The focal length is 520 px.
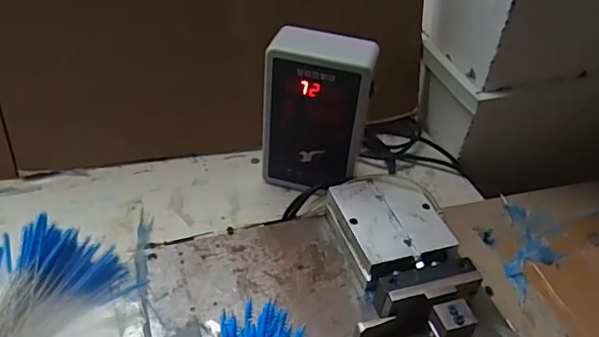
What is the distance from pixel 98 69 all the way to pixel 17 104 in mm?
96

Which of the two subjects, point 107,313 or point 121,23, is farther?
point 121,23

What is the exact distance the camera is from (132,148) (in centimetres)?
64.5

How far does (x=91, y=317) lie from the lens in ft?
1.562

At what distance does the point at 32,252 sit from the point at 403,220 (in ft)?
1.169

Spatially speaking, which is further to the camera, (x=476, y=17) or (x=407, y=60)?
(x=407, y=60)

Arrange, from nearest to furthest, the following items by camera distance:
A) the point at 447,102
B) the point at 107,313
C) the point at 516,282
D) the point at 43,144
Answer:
the point at 107,313 < the point at 516,282 < the point at 43,144 < the point at 447,102

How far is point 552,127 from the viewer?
70.5 cm

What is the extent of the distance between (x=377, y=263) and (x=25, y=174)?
422 mm

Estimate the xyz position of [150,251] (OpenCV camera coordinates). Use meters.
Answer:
(-0.150, 0.083, 0.524)

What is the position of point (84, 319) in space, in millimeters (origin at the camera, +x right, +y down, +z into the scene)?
(-195, 137, 474)

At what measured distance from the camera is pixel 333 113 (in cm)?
54.7

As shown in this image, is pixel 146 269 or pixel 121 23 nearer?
pixel 146 269

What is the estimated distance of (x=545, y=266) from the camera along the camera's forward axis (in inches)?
22.00

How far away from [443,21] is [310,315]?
0.418 m

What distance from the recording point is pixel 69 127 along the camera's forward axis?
616 mm

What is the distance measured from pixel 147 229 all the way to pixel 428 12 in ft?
1.484

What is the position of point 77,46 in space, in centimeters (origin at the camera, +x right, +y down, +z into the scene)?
(-25.5, -14.1, 60.0)

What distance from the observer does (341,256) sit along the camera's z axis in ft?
1.767

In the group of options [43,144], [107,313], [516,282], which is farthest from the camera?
[43,144]

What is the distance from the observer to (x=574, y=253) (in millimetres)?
580

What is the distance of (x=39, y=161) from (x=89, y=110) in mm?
83

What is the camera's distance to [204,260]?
0.522 meters
